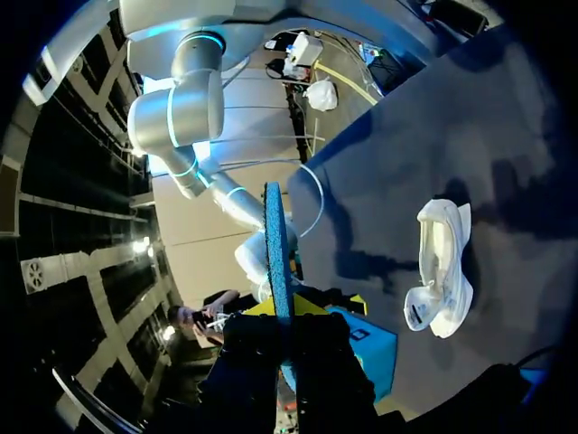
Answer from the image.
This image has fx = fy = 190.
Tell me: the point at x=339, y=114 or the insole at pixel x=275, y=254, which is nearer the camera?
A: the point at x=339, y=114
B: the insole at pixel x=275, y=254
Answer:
B
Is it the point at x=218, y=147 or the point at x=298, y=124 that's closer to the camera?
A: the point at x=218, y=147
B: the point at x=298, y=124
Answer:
A
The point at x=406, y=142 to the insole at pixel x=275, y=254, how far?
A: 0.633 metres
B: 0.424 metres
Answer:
B
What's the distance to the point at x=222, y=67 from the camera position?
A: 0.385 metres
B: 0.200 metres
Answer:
A
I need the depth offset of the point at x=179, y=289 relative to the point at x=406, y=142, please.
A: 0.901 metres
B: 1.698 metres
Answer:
B
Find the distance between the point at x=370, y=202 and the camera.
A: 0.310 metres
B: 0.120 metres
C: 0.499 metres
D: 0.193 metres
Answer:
C
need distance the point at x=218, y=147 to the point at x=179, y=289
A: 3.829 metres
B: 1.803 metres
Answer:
B
